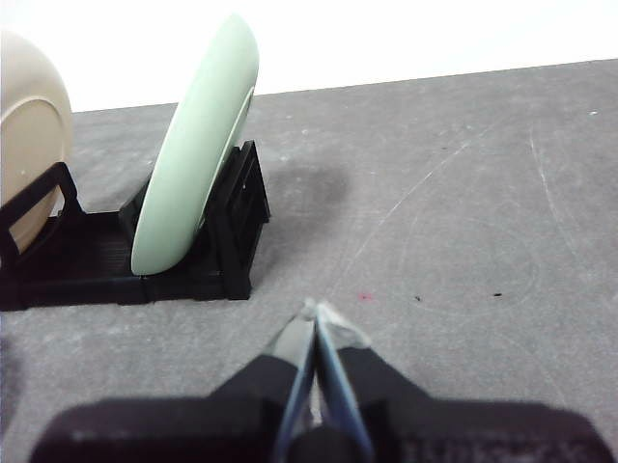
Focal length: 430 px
Q1. I'd like the distance from the camera to the sage-green plate at pixel x=209, y=118. Use a full sentence.
A1. The depth of the sage-green plate at pixel x=209, y=118 is 9.2 inches.

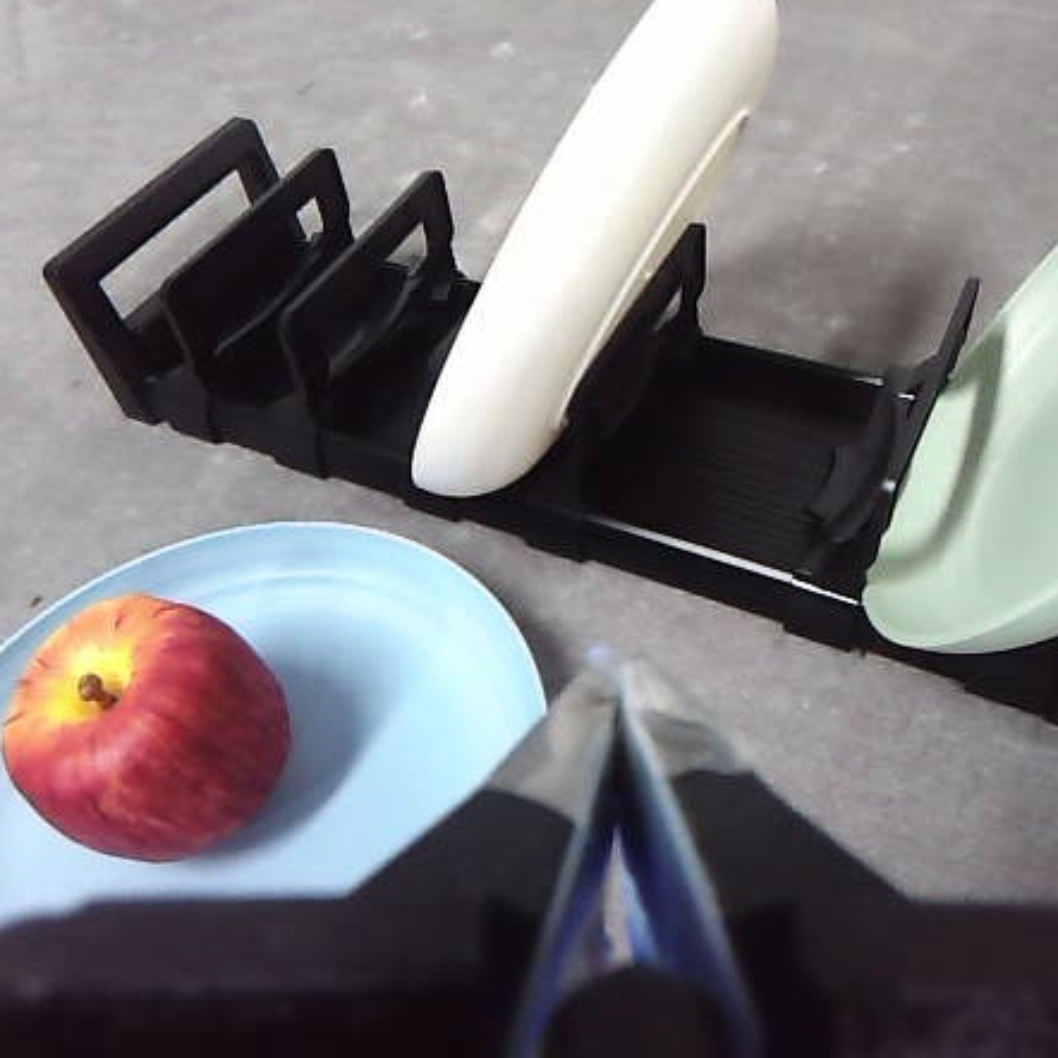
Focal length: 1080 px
Q2. I'd like the distance from the camera to the apple at pixel x=147, y=740. Use a full sentence.
A2. The depth of the apple at pixel x=147, y=740 is 11.0 inches.

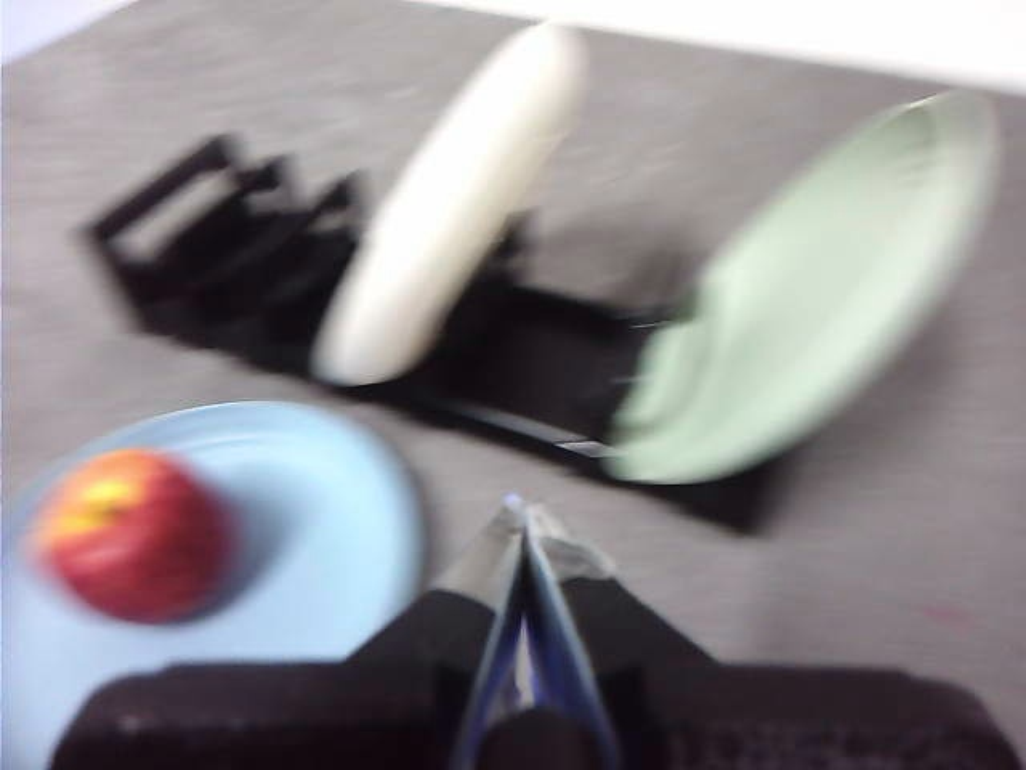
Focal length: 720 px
Q3. I'd like the distance from the camera to the apple at pixel x=133, y=533. Use a full sentence.
A3. The depth of the apple at pixel x=133, y=533 is 11.1 inches.

